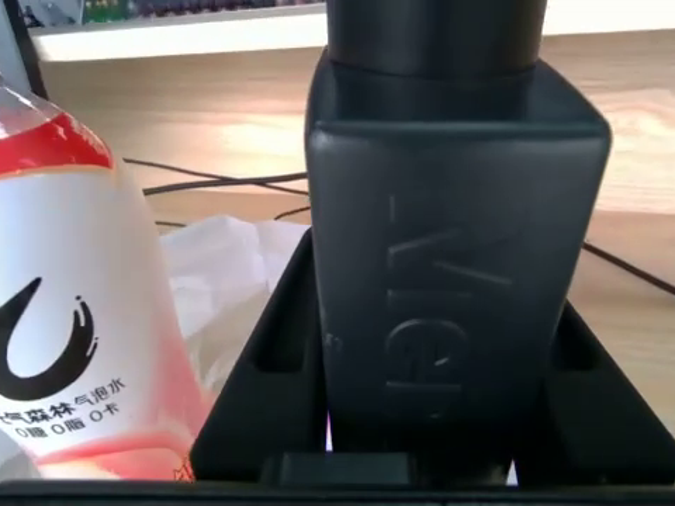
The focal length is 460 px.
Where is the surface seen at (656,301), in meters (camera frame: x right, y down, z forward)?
(0.218, 0.033, 0.295)

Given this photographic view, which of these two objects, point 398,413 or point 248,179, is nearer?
point 398,413

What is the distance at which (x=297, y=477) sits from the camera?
0.199 feet

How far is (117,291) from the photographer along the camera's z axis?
0.13 m

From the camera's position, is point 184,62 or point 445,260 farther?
point 184,62

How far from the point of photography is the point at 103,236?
0.13 meters

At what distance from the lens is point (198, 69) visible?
1.402 feet

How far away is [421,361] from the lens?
71 mm

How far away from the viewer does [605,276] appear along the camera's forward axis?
326 mm

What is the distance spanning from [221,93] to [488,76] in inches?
16.33

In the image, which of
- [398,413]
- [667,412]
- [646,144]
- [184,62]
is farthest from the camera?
[184,62]

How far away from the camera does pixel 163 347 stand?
6.03 inches

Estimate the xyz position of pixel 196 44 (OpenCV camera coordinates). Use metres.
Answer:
(-0.088, -0.131, 0.296)

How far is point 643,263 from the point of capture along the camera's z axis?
13.06 inches

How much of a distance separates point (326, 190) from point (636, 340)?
0.29m

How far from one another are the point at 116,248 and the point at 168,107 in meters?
0.37

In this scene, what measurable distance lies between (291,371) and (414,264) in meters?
0.04

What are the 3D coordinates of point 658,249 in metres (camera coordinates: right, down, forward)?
(0.254, -0.003, 0.341)

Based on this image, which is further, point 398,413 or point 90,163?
point 90,163

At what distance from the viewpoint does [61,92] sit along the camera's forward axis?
0.49 m

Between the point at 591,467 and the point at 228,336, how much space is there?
0.21 m

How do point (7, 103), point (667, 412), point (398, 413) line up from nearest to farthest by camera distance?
1. point (398, 413)
2. point (7, 103)
3. point (667, 412)
